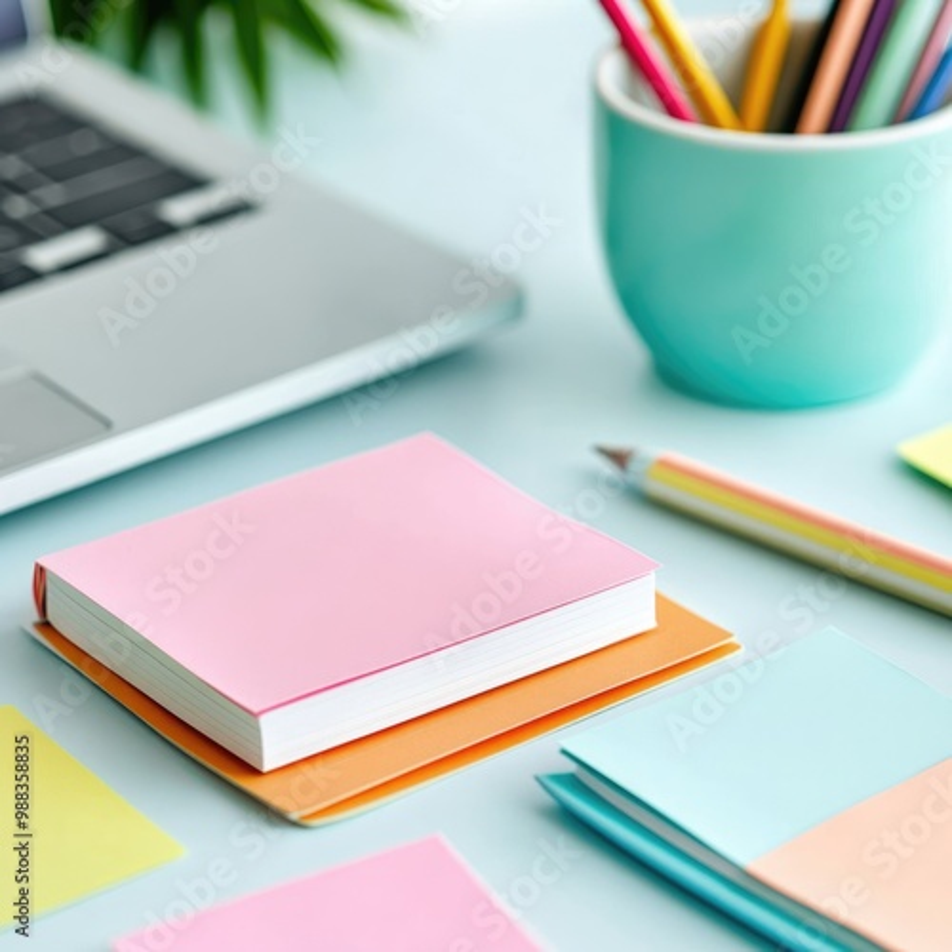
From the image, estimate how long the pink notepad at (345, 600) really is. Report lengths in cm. About 10.7 centimeters
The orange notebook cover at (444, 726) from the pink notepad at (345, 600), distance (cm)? About 3.0 centimeters
